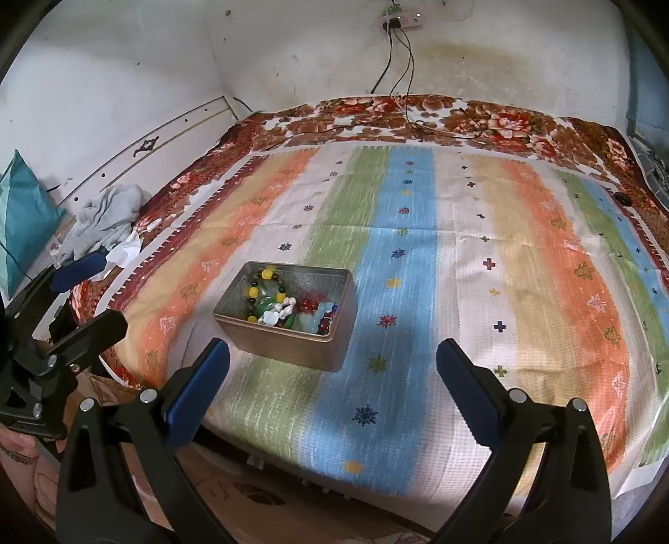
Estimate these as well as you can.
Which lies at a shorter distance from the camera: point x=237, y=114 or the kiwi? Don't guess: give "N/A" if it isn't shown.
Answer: N/A
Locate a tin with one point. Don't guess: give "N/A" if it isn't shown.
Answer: x=292, y=347
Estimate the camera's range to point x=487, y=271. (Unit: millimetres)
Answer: about 328 mm
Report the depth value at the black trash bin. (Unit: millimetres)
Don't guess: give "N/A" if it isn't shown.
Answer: N/A
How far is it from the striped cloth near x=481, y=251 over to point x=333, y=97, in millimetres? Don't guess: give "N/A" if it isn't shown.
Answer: about 1082 mm
